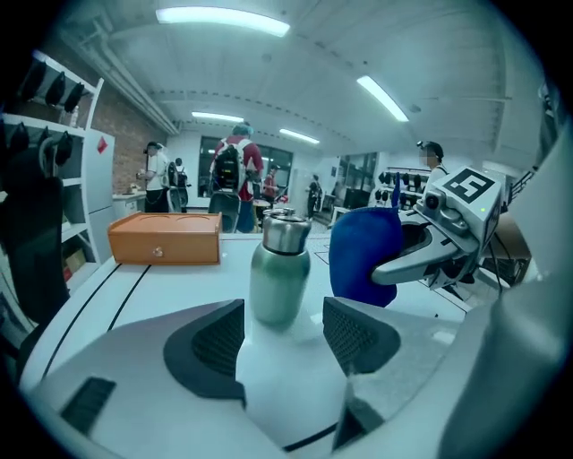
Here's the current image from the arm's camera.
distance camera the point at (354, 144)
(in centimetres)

It's about 377.9 cm away.

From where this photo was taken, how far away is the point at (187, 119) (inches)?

Roughly 109.6 in.

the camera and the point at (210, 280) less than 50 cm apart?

Yes.

